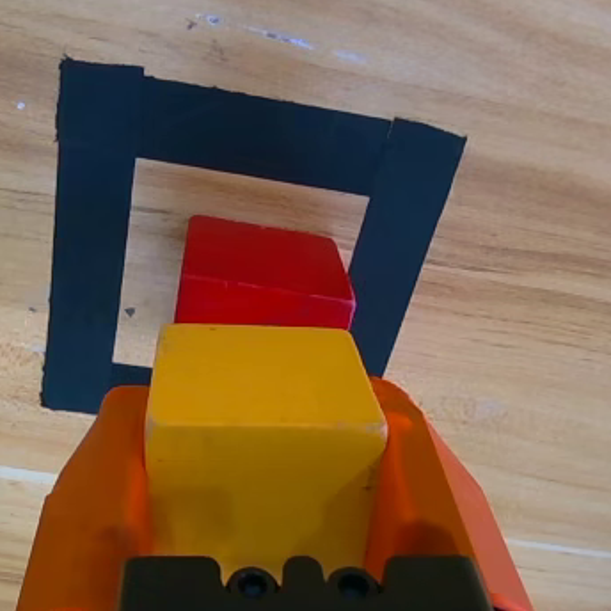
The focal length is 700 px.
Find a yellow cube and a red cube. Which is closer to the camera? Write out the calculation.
Yellow cube: at (265, 423), depth ≈ 11.6 cm
Red cube: at (245, 272), depth ≈ 15.9 cm
Compare the depths: 11.6 < 15.9
Closer to the camera: yellow cube
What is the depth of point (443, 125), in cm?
17.4
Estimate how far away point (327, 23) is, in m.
0.16
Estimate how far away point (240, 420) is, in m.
0.12
